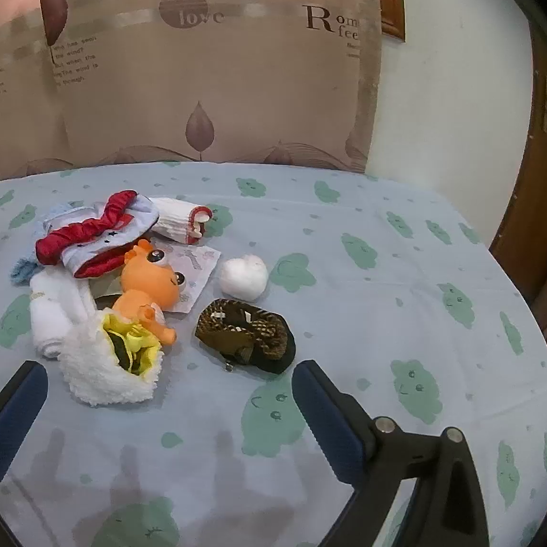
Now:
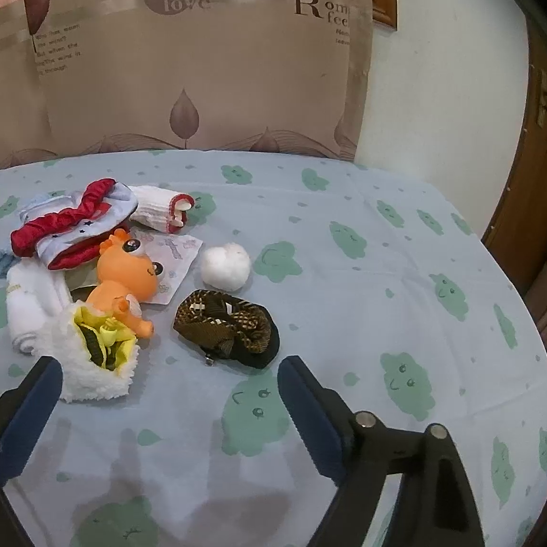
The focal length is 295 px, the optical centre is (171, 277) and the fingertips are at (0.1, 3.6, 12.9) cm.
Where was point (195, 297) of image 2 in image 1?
[215, 306]
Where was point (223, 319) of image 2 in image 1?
[243, 327]
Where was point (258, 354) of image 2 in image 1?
[276, 361]
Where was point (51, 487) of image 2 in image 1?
[72, 489]
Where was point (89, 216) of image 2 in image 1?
[112, 227]
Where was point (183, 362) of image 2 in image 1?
[203, 367]
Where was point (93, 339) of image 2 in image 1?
[120, 345]
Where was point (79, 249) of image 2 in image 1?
[104, 258]
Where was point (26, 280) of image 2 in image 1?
[50, 288]
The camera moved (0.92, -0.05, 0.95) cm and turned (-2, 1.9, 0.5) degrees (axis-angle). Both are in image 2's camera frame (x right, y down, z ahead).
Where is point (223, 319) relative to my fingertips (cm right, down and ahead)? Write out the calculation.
Match in image 1: (243, 327)
Lens distortion: small
Corrected for the turn = (243, 327) rotated by (2, -1.9, -0.5) degrees = (233, 316)
Disparity in x = 233 - 223 = 10 px
Pixels from centre = 233 - 171 = 62 px
Depth = (focal length * move right - pixels from centre * move ahead) / disparity = (295 * 0.92 - 62 * 0.95) / 10 = (271.4 - 58.9) / 10 = 212.5 / 10 = 21.2 cm
Right of the camera: about 3.9 cm
Down from the camera: about 3.1 cm
Offset = (right, down, depth) - fingertips = (3.9, 3.1, 21.2) - (0.1, 3.6, 12.9) = (3.8, -0.5, 8.3) cm
Between the fingers? no
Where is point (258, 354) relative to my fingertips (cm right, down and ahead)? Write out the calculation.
Match in image 1: (276, 361)
Lens distortion: small
Corrected for the turn = (276, 361) rotated by (2, -1.9, -0.5) degrees = (265, 348)
Disparity in x = 265 - 258 = 7 px, too small to triangulate
Depth: about 18.6 cm
Right of the camera: about 5.9 cm
Down from the camera: about 5.2 cm
Offset = (right, down, depth) - fingertips = (5.9, 5.2, 18.6) - (0.1, 3.6, 12.9) = (5.8, 1.6, 5.7) cm
Between the fingers? no
